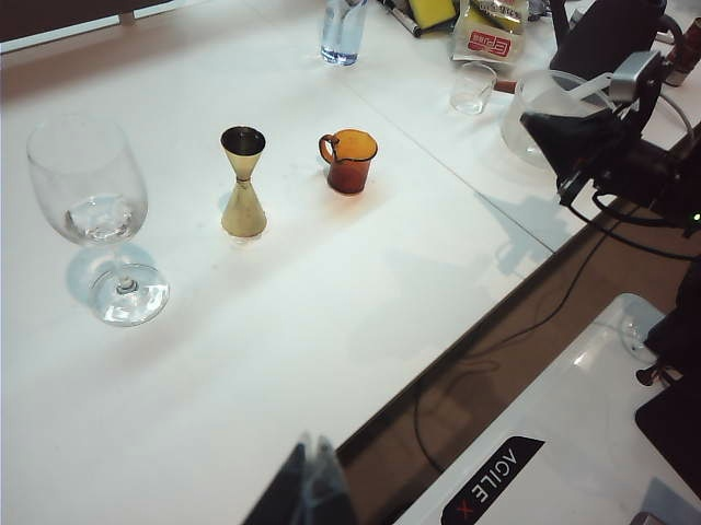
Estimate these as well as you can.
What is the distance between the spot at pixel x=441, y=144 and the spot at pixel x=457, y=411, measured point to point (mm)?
772 mm.
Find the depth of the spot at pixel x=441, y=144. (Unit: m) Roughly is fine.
0.74 m.
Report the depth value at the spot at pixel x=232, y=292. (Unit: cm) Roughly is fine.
54 cm.
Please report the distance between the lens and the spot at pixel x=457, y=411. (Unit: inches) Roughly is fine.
50 in.
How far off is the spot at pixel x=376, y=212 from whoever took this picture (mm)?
640 mm.
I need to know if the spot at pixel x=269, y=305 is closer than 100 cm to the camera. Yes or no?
Yes.
